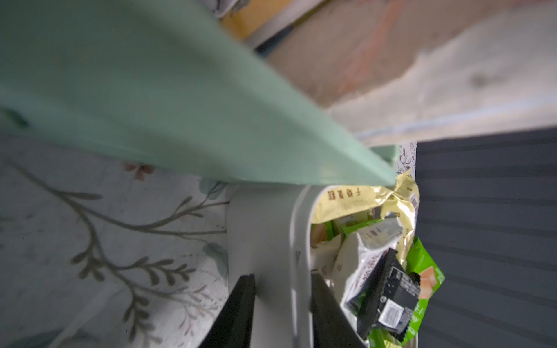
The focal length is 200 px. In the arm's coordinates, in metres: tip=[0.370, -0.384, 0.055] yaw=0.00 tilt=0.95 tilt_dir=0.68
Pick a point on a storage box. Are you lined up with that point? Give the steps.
Storage box: at (298, 240)
Where the gripper would land if lowered vertically: (238, 266)
Error right in the image: about -0.005 m, ignoring height (the point only appears right of the landing spot because of the viewpoint)
Error up in the image: about 0.023 m
Image right, in the arm's axes = (cos(yaw), sin(yaw)) = (cos(0.00), sin(0.00)) = (1.000, 0.000)
Image up, in the arm's axes = (-sin(yaw), cos(yaw)) = (0.000, 1.000)
Move = error right * image right + error up * image up = -0.005 * (1.000, 0.000) + 0.023 * (0.000, 1.000) = (-0.005, 0.023) m
New position = tip + move = (0.370, -0.384) + (-0.005, 0.023) = (0.365, -0.361) m
Distance to move = sqrt((-0.005)^2 + 0.023^2) = 0.024 m
Lined up (within 0.02 m)? 0.024 >= 0.02, so no
